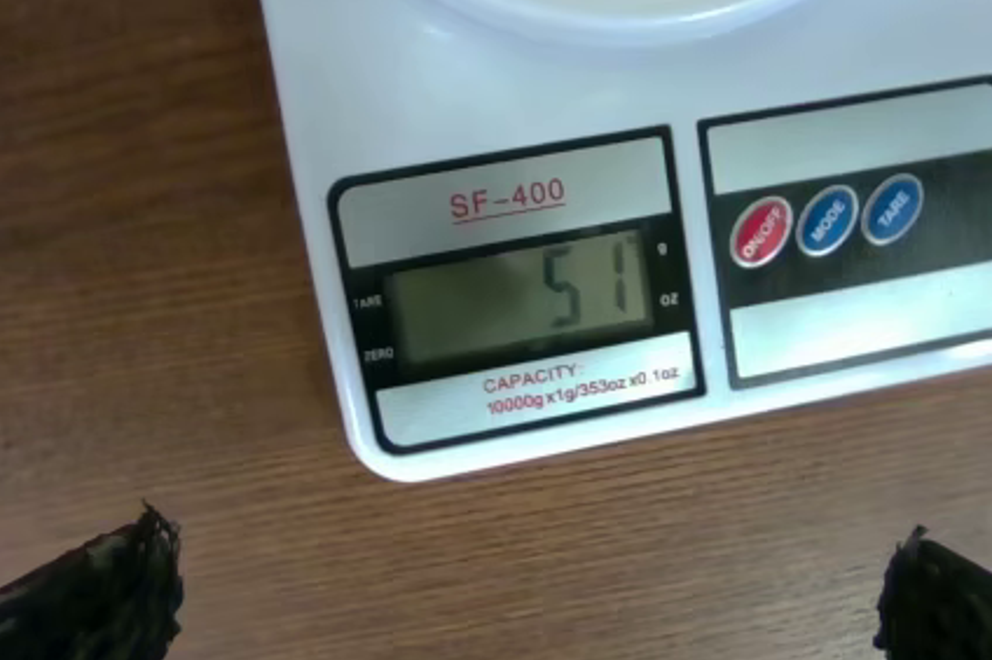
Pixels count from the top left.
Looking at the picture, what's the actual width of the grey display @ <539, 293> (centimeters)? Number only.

1.8

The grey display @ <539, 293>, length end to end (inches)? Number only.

2.0

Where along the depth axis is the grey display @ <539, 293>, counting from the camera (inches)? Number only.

6.0

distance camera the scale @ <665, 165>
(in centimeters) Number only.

15.2

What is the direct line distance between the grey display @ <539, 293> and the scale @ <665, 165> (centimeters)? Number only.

3.6

